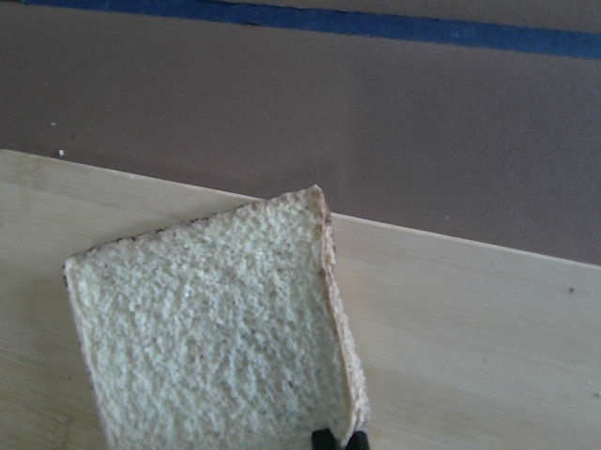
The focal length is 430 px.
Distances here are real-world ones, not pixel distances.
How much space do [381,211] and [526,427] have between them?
9.1 centimetres

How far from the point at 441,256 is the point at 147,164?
136mm

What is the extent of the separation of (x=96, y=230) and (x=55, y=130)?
0.205 ft

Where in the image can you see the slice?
[217, 328]

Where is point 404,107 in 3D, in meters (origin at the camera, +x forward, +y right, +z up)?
(0.179, 0.042, 0.048)

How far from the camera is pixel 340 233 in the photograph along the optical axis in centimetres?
16.9

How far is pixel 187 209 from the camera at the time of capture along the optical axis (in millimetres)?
184

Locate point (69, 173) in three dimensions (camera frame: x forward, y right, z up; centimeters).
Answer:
(19.6, -10.5, 2.3)

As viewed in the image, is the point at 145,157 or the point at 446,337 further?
the point at 145,157

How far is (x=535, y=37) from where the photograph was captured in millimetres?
169

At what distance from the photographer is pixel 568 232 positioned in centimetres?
16.4

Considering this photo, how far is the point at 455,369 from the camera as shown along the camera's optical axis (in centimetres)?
15.4

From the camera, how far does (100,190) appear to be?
19.2cm

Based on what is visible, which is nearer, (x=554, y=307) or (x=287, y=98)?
(x=554, y=307)

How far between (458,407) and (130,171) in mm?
170

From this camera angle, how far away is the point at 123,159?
0.672ft

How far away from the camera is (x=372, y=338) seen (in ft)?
0.522

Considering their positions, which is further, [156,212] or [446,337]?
[156,212]
